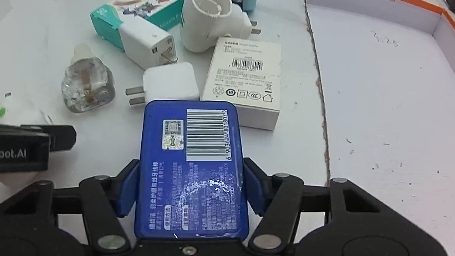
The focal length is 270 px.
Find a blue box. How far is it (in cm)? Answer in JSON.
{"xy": [189, 165], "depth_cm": 12.5}
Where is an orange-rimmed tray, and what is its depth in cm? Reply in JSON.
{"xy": [384, 79], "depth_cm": 22.0}
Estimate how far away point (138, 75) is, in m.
0.250
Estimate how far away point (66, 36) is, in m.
0.305
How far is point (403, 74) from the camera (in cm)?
22.2
